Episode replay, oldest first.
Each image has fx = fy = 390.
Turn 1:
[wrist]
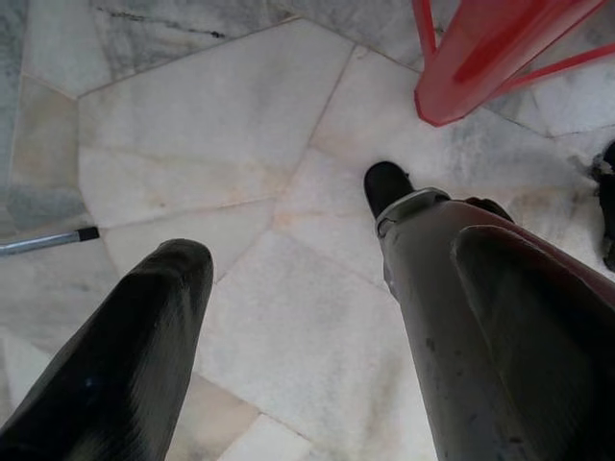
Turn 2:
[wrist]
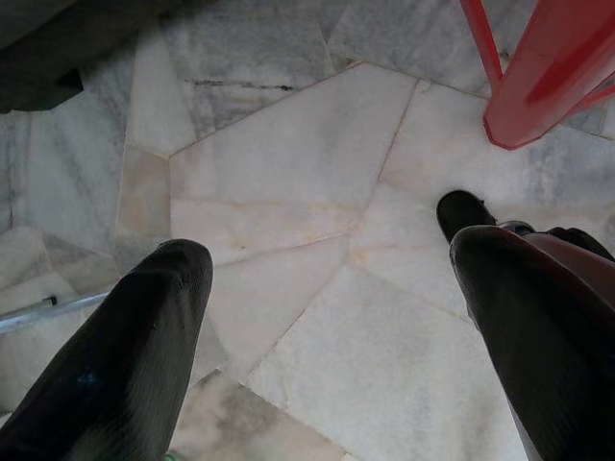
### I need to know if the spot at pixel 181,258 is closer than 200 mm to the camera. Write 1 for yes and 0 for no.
1

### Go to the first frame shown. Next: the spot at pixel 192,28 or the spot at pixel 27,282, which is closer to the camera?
spot at pixel 192,28

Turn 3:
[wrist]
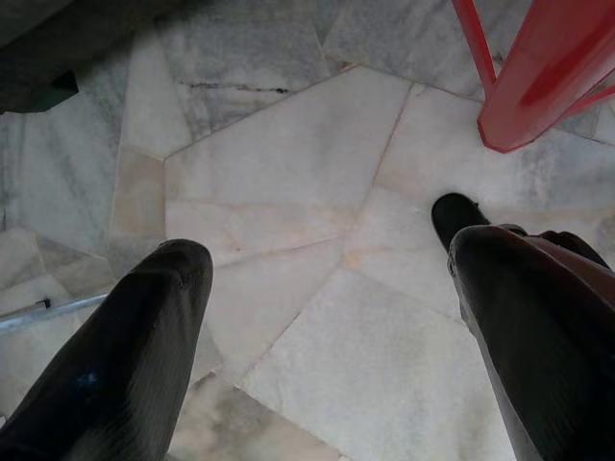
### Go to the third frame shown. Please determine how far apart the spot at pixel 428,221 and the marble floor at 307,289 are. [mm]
234

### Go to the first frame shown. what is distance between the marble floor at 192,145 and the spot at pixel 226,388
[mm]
437

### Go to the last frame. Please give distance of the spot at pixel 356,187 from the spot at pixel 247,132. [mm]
220

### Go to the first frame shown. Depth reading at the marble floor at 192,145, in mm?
636

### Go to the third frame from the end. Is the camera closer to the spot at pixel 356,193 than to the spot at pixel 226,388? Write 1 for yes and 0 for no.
1

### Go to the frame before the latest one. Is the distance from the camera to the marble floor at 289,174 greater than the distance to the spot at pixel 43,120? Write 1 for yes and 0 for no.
0

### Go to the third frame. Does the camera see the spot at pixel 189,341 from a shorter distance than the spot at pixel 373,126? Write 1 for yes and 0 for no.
1

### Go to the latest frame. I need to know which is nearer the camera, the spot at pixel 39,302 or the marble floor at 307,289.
marble floor at 307,289

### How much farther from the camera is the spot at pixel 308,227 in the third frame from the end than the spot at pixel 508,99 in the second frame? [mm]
201

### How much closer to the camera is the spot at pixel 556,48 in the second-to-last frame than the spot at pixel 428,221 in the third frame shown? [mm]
323

